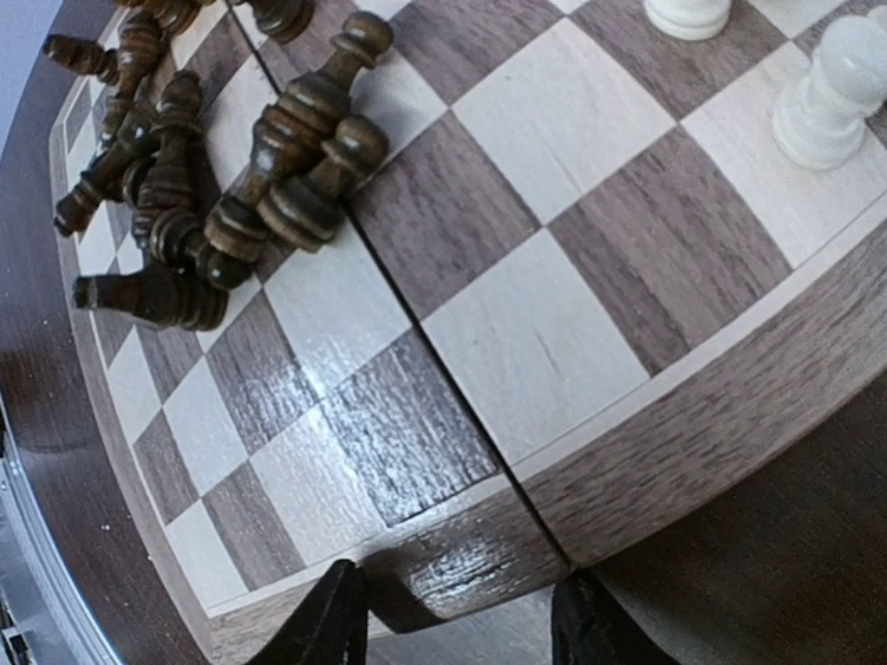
how far left or right do the fingers have to go to be in line with the dark pawn seen at [300, 208] -> Left by 3.2 centimetres.
Work out how far left or right the square wooden chessboard seen at [584, 229] is from the claw. -> Right by 2.1 centimetres.
How much more forward travel do the fingers need to be level with the square wooden chessboard seen at [584, 229]? -> 1.6 centimetres.
how far ahead along the gripper direction is the dark pawn seen at [300, 208] -> 2.8 centimetres.
